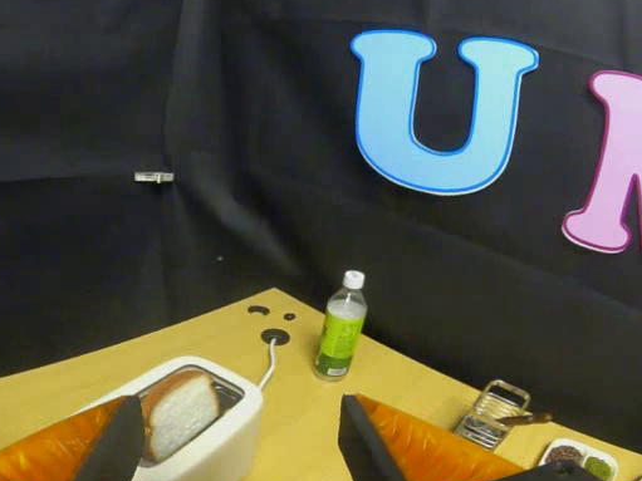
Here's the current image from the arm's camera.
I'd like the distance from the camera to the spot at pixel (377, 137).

About 724 millimetres

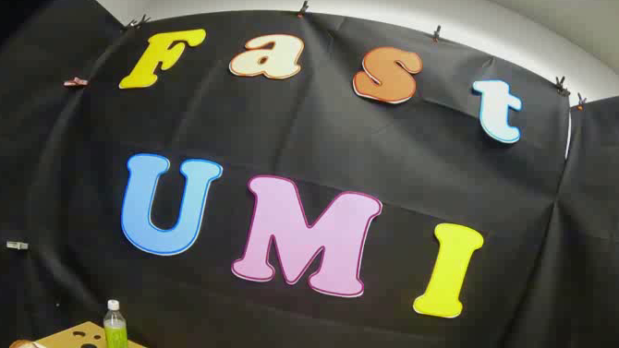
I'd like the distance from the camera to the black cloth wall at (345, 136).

About 812 millimetres

